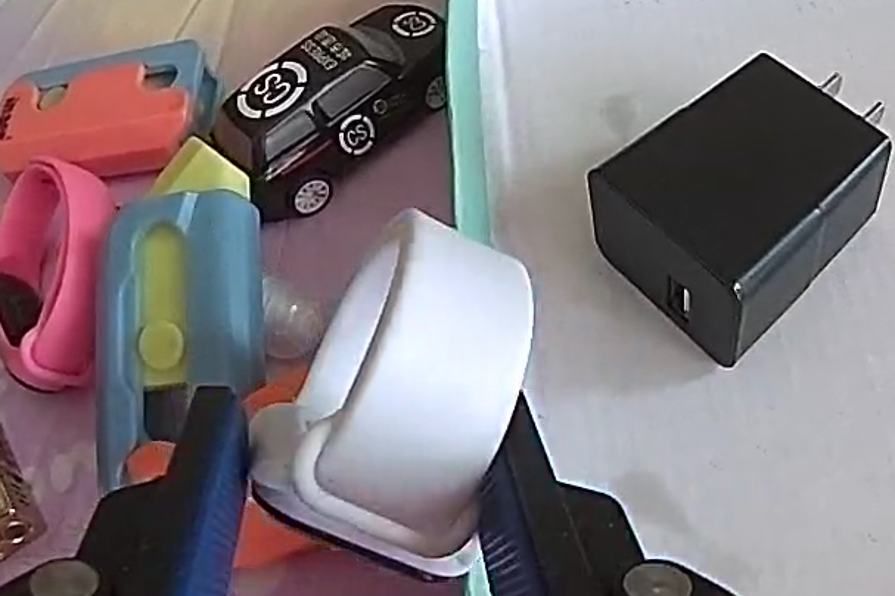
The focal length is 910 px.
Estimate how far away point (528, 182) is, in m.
0.212
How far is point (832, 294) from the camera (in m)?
0.168
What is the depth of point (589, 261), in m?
0.194
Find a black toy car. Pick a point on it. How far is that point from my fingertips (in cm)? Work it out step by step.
Where the fingertips would meet: pixel (355, 426), depth ≈ 12.9 cm
Black toy car: pixel (344, 89), depth ≈ 22.3 cm
Ahead = object depth - fingertip depth = 22.3 - 12.9 = 9.4 cm
Right of the fingertips ≈ -0.2 cm
Down from the fingertips ≈ -5.8 cm
Total distance = √(ahead² + right² + down²) = √(9.4² + (-0.2)² + (-5.8)²) = 11.0 cm
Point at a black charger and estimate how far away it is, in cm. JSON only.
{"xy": [745, 189], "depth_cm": 15.9}
